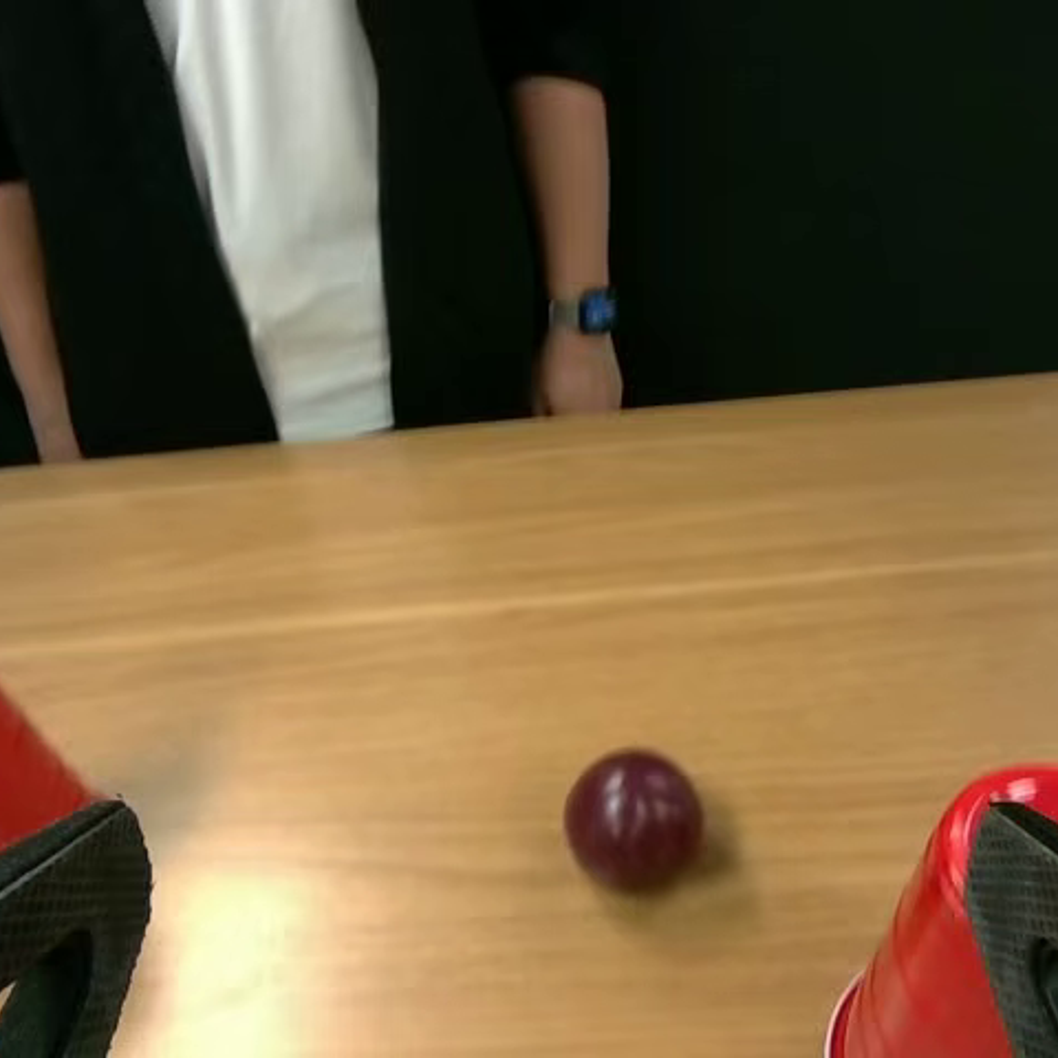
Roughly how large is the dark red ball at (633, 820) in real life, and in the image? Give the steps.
Actual size ≈ 5.0 cm
Edge pixels: (603, 759), (665, 883)
Apparent size = √((665 − 603)² + (883 − 759)²) = 139 px
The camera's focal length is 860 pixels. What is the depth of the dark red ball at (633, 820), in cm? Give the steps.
Depth = focal length × actual size ÷ apparent size = 860 × 5.0 ÷ 139 = 30.9 cm
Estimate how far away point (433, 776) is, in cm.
38.4
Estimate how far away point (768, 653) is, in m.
0.430
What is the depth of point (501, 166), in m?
0.652
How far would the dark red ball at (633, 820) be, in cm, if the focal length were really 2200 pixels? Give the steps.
Depth = focal length × actual size ÷ apparent size = 2200 × 5.0 ÷ 139 = 79.1 cm
